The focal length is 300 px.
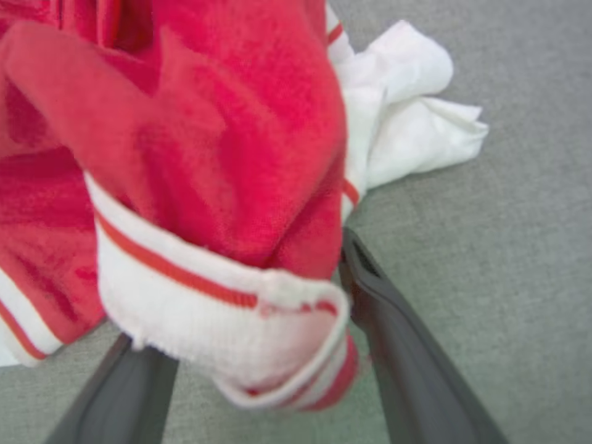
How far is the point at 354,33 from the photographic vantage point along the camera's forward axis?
0.466 ft

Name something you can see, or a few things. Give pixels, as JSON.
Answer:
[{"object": "garment", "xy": [222, 135]}]

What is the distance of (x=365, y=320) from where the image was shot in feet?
0.271

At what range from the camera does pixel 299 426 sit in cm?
10.8

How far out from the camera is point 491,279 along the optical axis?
0.381ft

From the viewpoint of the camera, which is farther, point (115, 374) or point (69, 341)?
point (69, 341)

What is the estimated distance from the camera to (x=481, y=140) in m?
0.123

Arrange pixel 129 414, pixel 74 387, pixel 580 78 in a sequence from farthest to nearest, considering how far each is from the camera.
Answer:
pixel 580 78
pixel 74 387
pixel 129 414

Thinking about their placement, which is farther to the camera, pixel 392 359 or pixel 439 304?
pixel 439 304

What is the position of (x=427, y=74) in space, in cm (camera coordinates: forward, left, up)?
(11.5, -4.9, 5.6)

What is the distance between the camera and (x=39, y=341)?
0.106 metres

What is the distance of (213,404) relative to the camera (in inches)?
4.30

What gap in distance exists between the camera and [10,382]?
11.2 cm

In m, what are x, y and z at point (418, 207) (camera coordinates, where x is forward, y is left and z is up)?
(0.120, -0.047, 0.006)

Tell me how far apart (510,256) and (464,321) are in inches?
1.18

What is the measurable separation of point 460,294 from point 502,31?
12.1 centimetres

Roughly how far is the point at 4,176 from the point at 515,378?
0.698ft

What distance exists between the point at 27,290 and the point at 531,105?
0.216 metres
